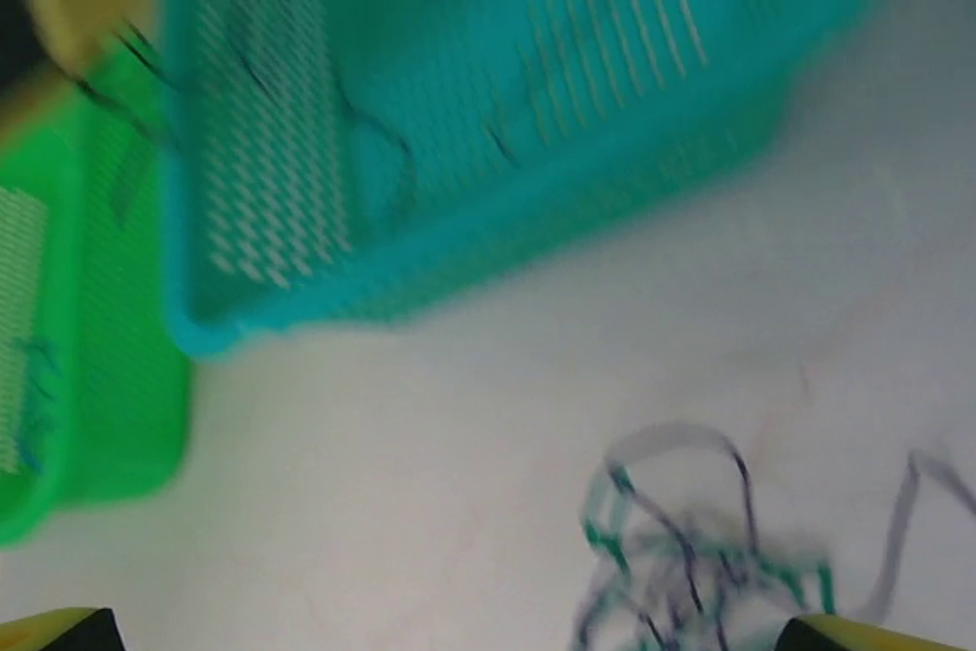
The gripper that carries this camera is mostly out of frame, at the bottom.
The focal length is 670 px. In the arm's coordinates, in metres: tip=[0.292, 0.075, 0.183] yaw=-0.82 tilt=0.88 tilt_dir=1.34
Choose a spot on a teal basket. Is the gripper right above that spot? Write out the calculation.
Teal basket: pixel (381, 153)
Where the gripper would land: (716, 598)
Offset right in the image ≈ -0.153 m
Offset up in the image ≈ 0.230 m
Image right, in the arm's axes = (cos(yaw), sin(yaw)) = (cos(-0.82), sin(-0.82)) = (0.682, -0.731)
Image up, in the arm's axes = (-sin(yaw), cos(yaw)) = (0.731, 0.682)
Move = offset right × image right + offset up × image up = -0.153 × (0.682, -0.731) + 0.230 × (0.731, 0.682) = (0.064, 0.269) m
New position = tip + move = (0.292, 0.075) + (0.064, 0.269) = (0.356, 0.344) m
Distance to move = √(0.064² + 0.269²) = 0.277 m
Lined up (within 0.02 m)? 0.277 ≥ 0.02, so no
